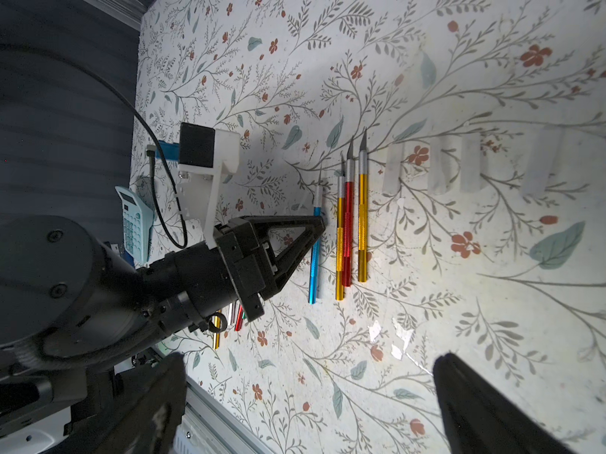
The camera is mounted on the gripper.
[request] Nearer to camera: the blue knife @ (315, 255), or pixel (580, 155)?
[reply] pixel (580, 155)
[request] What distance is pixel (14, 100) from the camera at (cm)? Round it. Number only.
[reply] 55
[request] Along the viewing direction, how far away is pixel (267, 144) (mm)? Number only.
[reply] 331
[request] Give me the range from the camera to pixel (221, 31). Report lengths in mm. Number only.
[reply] 414
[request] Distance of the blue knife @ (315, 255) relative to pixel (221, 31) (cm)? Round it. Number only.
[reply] 38
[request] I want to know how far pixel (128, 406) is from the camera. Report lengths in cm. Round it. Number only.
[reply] 7
